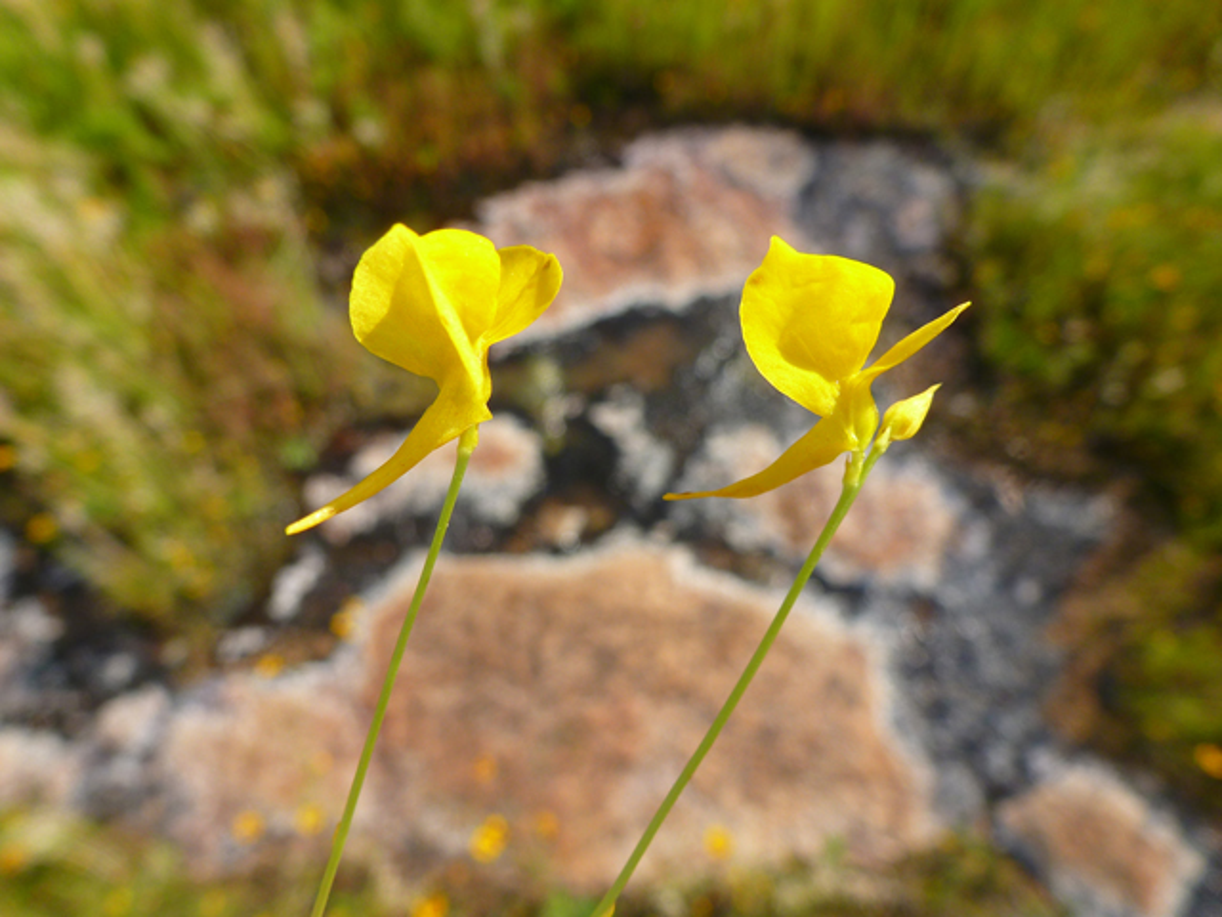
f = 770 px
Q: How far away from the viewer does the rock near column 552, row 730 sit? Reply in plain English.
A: The camera sees the rock near column 552, row 730 at a depth of 51 centimeters.
